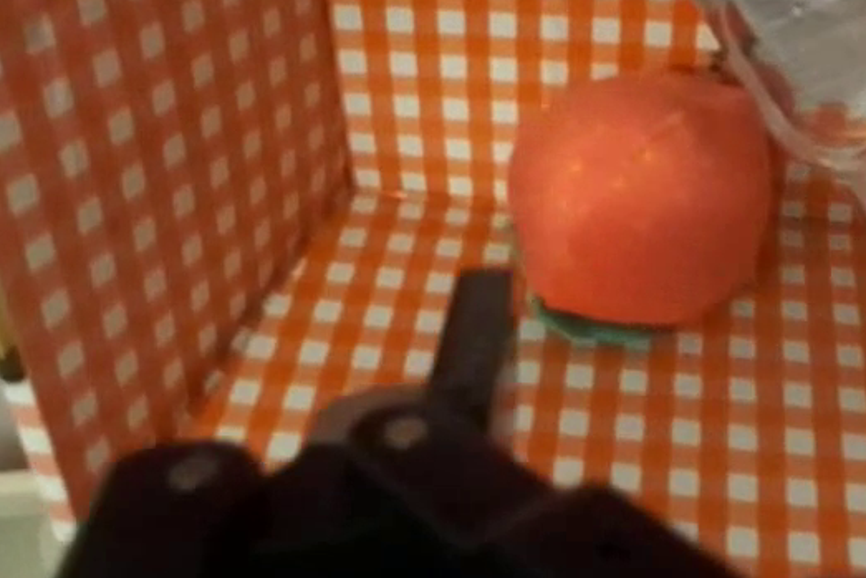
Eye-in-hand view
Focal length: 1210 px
Question: With the gripper at the image centre, which of its sides is more likely to bump the orange ball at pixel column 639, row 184, left or right?
Answer: right

Question: In normalised coordinates running from -1 at the left edge to +1 at the right edge, is the orange ball's horizontal coordinate positive or negative?
Answer: positive

